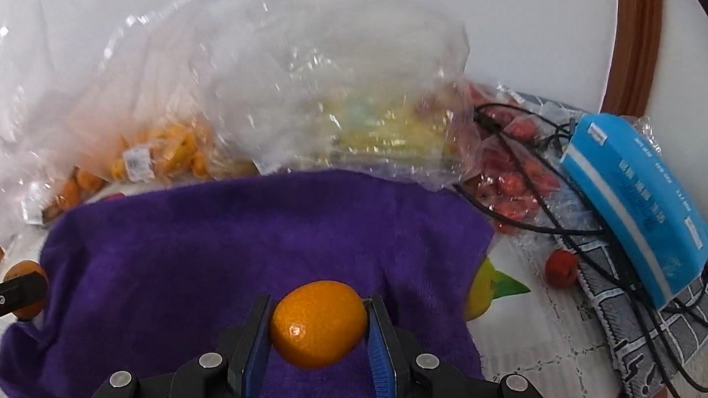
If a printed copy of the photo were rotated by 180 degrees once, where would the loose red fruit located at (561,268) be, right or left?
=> left
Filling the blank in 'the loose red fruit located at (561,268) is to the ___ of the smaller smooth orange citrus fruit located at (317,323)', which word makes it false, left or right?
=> left
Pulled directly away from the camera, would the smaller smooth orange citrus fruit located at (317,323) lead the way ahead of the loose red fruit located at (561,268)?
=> no
